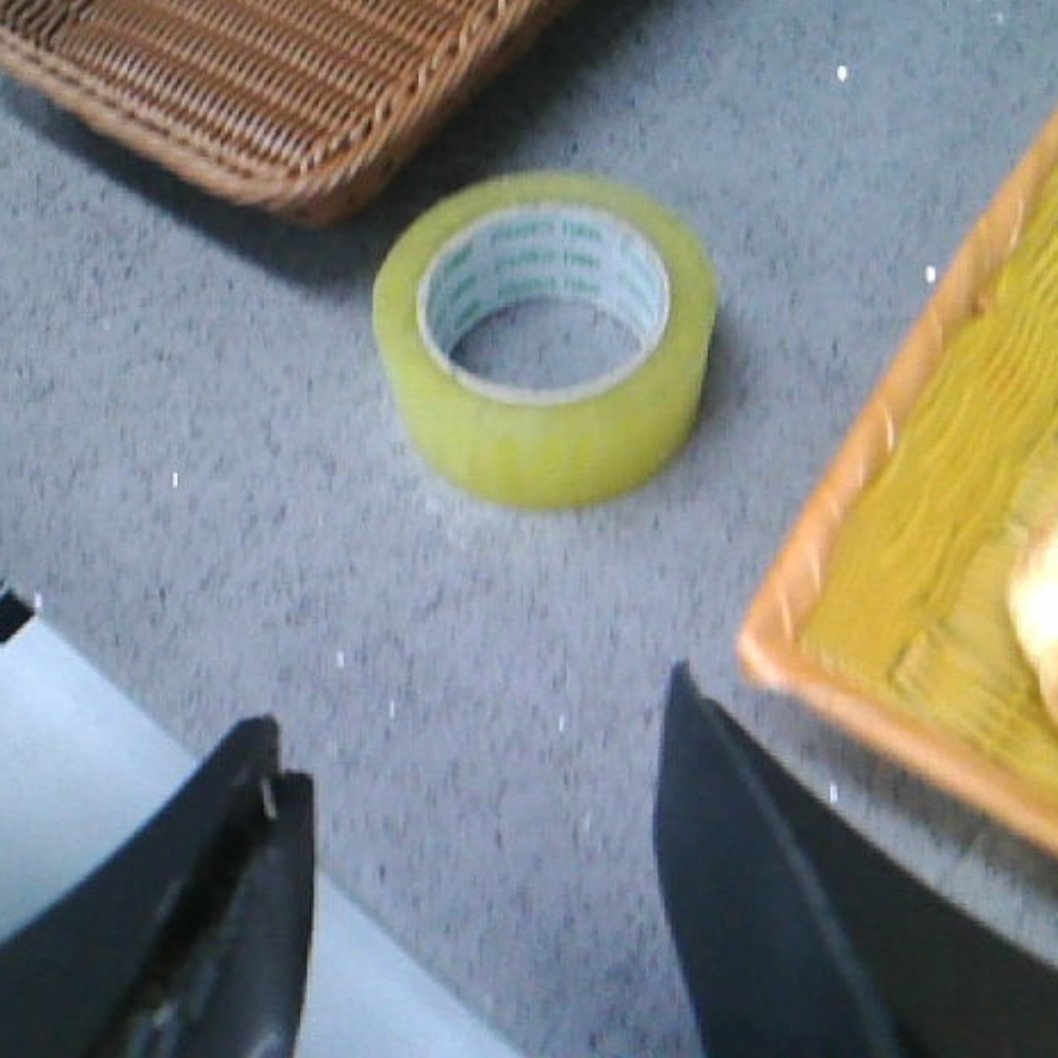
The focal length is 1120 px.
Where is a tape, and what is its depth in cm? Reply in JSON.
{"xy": [515, 240], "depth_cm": 39.3}
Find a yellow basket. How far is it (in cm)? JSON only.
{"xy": [1036, 385], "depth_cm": 35.4}
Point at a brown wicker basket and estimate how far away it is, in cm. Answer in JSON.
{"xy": [283, 85], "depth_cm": 47.4}
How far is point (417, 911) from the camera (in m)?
0.32
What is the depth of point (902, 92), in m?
0.46
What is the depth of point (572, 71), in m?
0.48
